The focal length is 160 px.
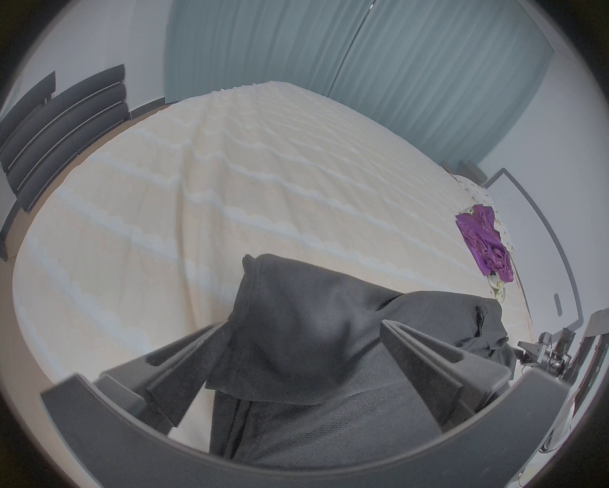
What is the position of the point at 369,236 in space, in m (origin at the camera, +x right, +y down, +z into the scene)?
(0.087, -0.010, 0.211)

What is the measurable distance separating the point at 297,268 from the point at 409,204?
0.318m

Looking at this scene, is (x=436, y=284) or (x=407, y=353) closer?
(x=407, y=353)

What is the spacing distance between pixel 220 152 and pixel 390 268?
0.905ft

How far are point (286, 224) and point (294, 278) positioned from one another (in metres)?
0.065

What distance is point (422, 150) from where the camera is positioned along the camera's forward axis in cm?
123.2

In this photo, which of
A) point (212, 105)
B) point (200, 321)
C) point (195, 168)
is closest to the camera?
point (200, 321)

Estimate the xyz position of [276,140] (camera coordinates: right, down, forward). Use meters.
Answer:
(-0.049, -0.188, 0.267)

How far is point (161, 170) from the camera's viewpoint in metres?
0.146

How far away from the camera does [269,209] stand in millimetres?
175

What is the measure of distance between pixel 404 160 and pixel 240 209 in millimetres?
661

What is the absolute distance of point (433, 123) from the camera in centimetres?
100.7

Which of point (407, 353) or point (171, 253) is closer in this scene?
point (407, 353)

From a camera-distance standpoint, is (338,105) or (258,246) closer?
(258,246)

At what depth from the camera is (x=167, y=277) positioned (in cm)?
10.5

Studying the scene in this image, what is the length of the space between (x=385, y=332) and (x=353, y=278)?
2.88 inches

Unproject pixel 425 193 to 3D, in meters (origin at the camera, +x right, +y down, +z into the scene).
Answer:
(0.375, -0.153, 0.421)

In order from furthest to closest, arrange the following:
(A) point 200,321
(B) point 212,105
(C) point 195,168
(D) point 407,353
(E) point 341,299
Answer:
1. (B) point 212,105
2. (C) point 195,168
3. (E) point 341,299
4. (A) point 200,321
5. (D) point 407,353

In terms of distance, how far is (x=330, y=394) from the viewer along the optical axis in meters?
0.091

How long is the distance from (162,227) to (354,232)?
0.211 metres

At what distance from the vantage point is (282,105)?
0.424m

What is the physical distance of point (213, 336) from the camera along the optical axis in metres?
0.073

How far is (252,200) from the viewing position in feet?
0.565
